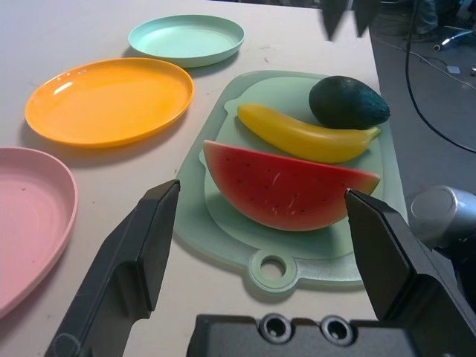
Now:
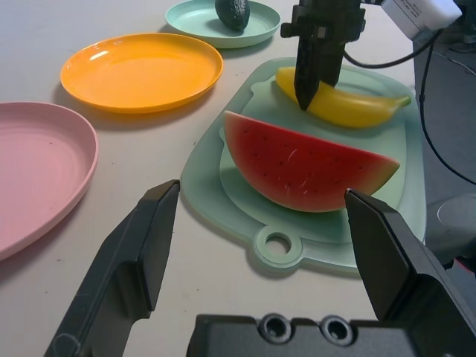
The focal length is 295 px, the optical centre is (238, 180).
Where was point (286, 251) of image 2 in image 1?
[282, 273]
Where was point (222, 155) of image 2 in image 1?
[206, 182]
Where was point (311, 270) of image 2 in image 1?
[308, 290]
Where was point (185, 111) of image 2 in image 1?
[161, 138]
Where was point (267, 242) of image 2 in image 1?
[262, 266]
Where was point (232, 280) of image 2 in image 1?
[232, 311]
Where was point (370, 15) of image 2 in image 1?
hidden
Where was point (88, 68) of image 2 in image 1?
[53, 103]
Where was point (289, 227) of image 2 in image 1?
[282, 249]
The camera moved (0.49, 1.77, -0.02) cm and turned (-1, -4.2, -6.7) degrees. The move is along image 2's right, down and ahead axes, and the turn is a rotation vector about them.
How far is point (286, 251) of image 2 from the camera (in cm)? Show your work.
In image 1: (282, 273)
Lens distortion: small
Corrected for the turn = (282, 273) rotated by (1, 4.2, 6.7) degrees = (293, 274)
Shift in y = 274 - 251 = 23 px
Pixels from centre = 274 - 180 = 94 px
Depth = (focal length · move down - pixels from centre · move ahead) / shift = (295 · 1.77 - 94 · (-0.02)) / 23 = (522.15 - (-1.88)) / 23 = 524.03 / 23 = 22.8 cm
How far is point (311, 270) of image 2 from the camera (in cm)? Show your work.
In image 1: (308, 290)
Lens distortion: small
Corrected for the turn = (308, 290) rotated by (1, 4.2, 6.7) degrees = (317, 295)
Shift in y = 295 - 270 = 25 px
Pixels from centre = 295 - 180 = 115 px
Depth = (focal length · move down - pixels from centre · move ahead) / shift = (295 · 1.77 - 115 · (-0.02)) / 25 = (522.15 - (-2.3)) / 25 = 524.45 / 25 = 21.0 cm
